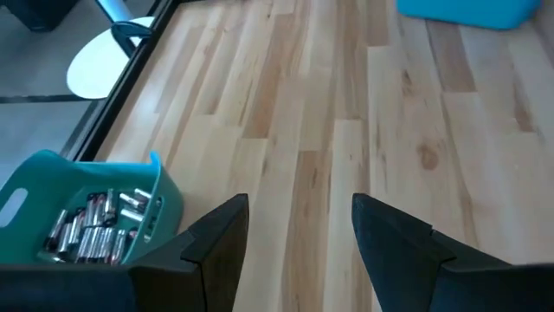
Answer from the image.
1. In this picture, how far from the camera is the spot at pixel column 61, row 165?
36.4 centimeters
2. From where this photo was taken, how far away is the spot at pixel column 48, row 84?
232.8 centimeters
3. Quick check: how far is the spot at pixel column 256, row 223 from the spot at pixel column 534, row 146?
31.5 centimeters
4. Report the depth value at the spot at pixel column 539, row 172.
28.5 centimeters
